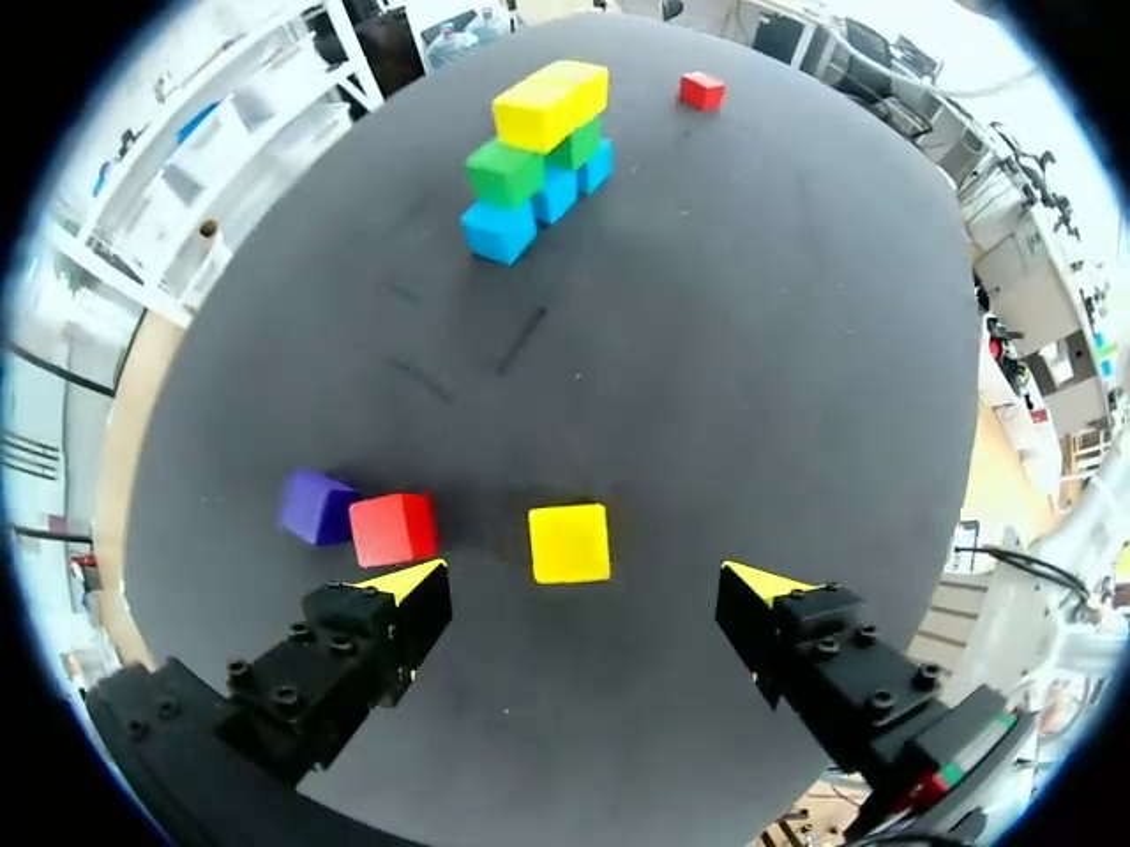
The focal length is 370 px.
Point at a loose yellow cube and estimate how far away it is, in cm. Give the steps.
Pixel: (569, 542)
Opposite edges: (531, 547), (608, 541)
Size in the image = sqrt((608 - 531)^2 + (547 - 541)^2) = 77 px
Real size ≈ 3.0 cm
Distance from the camera = focal length * real size / size in the image = 370 * 3.0 / 77 = 14.4 cm
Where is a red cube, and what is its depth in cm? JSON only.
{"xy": [392, 526], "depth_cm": 14.2}
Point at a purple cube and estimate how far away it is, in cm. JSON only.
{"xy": [320, 505], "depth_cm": 14.3}
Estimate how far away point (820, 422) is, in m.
0.18
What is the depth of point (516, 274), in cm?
19.8
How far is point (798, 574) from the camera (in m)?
0.16
